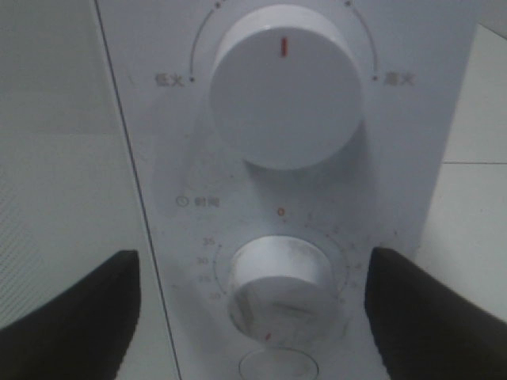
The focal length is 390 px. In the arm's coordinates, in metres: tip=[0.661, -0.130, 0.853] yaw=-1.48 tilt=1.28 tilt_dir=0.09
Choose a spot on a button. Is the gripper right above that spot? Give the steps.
Button: pixel (279, 368)
Going straight down, the gripper lands at: (253, 298)
Gap right in the picture ~ 0.013 m
Gap up in the picture ~ 0.013 m (as if seen from straight overhead; perspective puts the point's pixel below the landing spot)
Picture right, in the arm's axes = (cos(yaw), sin(yaw)) = (cos(-1.48), sin(-1.48)) = (0.091, -0.996)
Picture up, in the arm's axes = (-sin(yaw), cos(yaw)) = (0.996, 0.091)
Move = gap right * picture right + gap up * picture up = 0.013 * (0.091, -0.996) + 0.013 * (0.996, 0.091) = (0.014, -0.012) m
Target = tip + move = (0.661, -0.130) + (0.014, -0.012) = (0.675, -0.142) m
Length of the move = sqrt(0.014**2 + (-0.012)**2) = 0.018 m
Lined up (within 0.02 m)? 0.018 < 0.02, so yes
